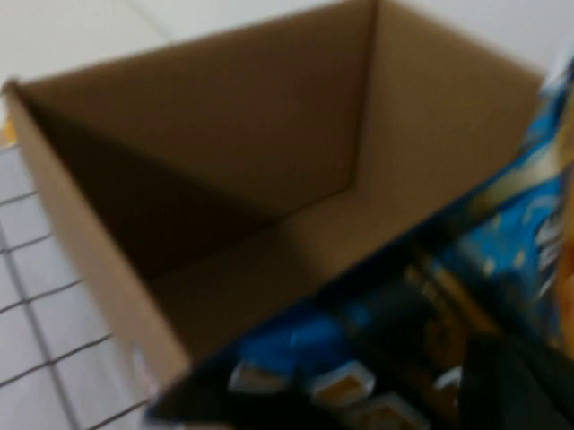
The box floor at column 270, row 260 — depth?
Its depth is about 34.1 centimeters.
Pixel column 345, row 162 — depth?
Its depth is about 36.3 centimeters.
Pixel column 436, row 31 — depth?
Its depth is about 26.7 centimeters.
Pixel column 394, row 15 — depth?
Its depth is about 28.6 centimeters.
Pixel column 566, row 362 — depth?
Its depth is about 9.9 centimeters.
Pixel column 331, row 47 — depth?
Its depth is about 29.3 centimeters.
